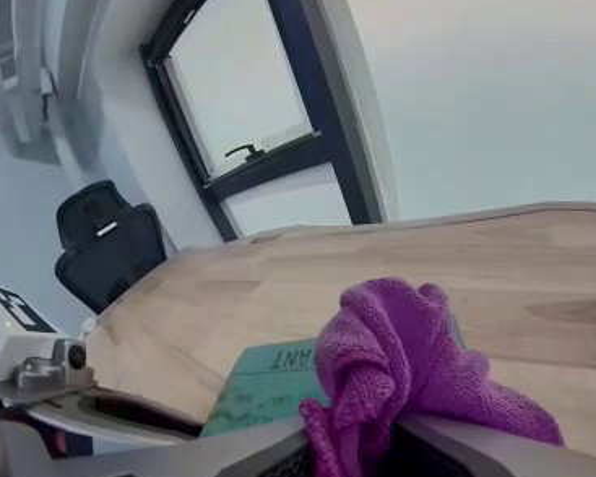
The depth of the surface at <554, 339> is 9.6 centimetres.
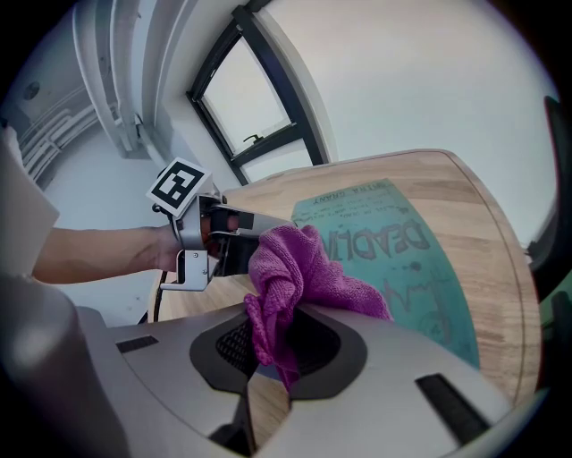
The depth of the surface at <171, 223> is 12.7 centimetres.
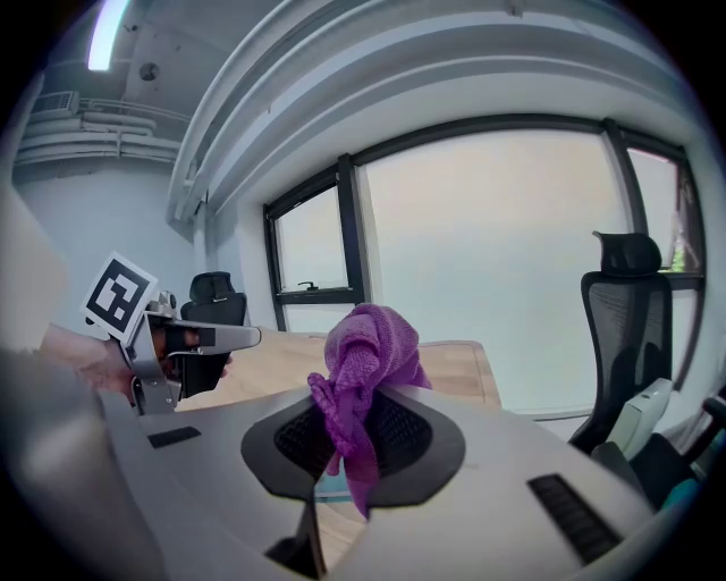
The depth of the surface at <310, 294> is 125.4 centimetres.
